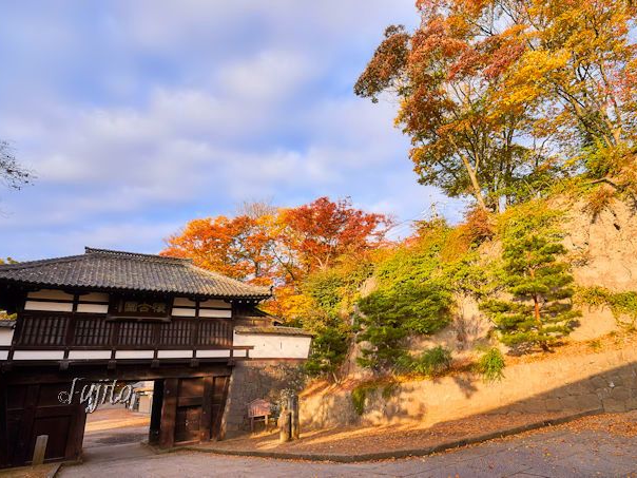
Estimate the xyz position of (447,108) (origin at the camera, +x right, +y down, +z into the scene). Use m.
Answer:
(6.20, -6.27, 16.23)

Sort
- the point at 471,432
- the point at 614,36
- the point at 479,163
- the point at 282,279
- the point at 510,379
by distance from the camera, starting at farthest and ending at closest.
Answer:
the point at 282,279 → the point at 479,163 → the point at 614,36 → the point at 510,379 → the point at 471,432

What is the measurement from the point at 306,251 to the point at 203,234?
9549 mm

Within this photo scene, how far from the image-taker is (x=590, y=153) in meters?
12.7

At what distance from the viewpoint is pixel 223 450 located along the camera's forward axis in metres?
11.9

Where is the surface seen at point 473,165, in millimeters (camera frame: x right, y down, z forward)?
(8718, -4154, 19023)

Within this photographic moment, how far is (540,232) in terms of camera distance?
1275 centimetres

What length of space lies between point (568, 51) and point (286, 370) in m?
18.7

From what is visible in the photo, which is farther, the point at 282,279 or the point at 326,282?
the point at 282,279

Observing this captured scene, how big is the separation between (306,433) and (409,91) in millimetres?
16454

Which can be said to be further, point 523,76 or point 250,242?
point 250,242

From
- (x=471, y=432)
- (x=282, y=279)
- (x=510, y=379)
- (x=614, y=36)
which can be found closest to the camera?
(x=471, y=432)

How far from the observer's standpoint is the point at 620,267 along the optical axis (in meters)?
11.2

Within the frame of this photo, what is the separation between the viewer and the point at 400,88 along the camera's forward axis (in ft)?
57.6

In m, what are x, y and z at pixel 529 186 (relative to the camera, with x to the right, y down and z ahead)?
(9.54, -2.37, 15.12)

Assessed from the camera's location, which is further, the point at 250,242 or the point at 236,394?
the point at 250,242

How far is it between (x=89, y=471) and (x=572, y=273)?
700 inches

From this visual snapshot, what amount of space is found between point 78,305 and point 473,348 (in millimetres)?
15787

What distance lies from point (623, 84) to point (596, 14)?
10.2 ft

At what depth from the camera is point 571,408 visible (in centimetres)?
905

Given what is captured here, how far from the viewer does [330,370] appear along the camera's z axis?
55.4 feet

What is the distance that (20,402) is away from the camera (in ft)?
42.5

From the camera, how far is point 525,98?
44.1 feet
